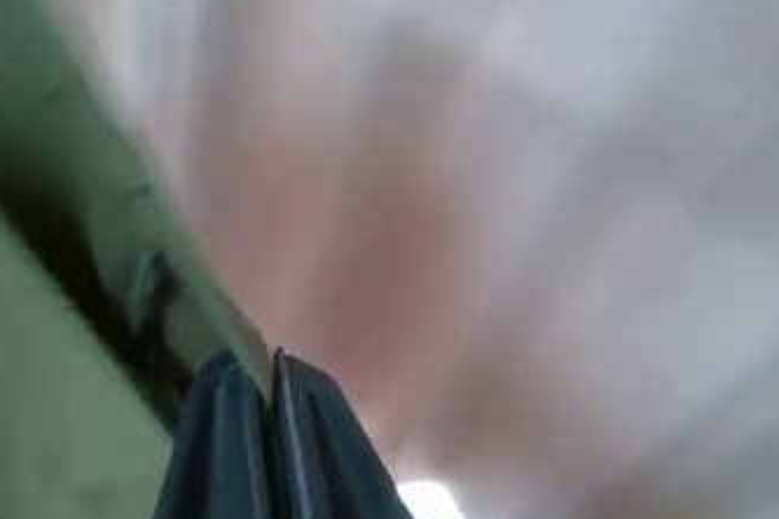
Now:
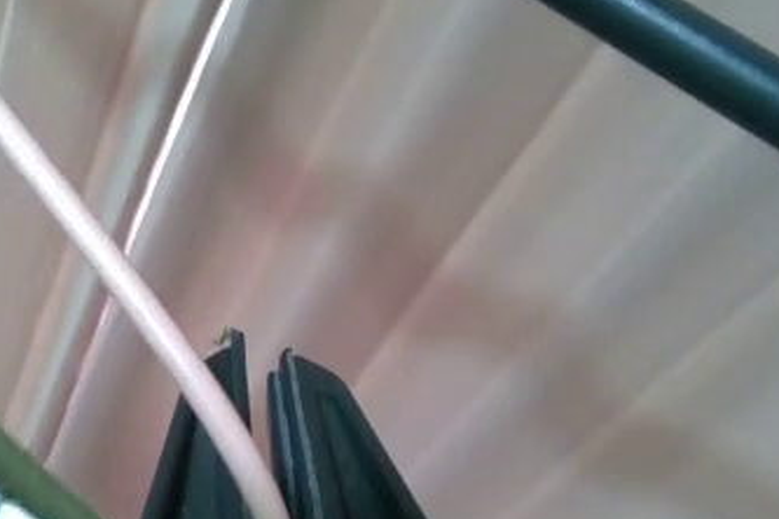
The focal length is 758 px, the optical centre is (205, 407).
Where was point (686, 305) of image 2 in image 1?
out of view
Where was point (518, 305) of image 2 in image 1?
out of view
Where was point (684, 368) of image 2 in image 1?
out of view
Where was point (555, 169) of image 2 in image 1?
out of view
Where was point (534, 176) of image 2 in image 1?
out of view
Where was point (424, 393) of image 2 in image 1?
[561, 50]
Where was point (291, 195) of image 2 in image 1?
out of view
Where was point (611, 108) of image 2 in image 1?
out of view
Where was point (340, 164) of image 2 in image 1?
out of view
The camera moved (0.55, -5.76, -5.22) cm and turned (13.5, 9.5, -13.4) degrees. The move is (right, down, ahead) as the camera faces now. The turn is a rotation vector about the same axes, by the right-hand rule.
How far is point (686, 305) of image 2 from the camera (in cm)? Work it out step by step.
In image 1: out of view, so can't triangulate
Depth ≈ 55.9 cm
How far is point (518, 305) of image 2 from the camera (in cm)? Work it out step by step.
In image 1: out of view, so can't triangulate
Depth ≈ 61.5 cm
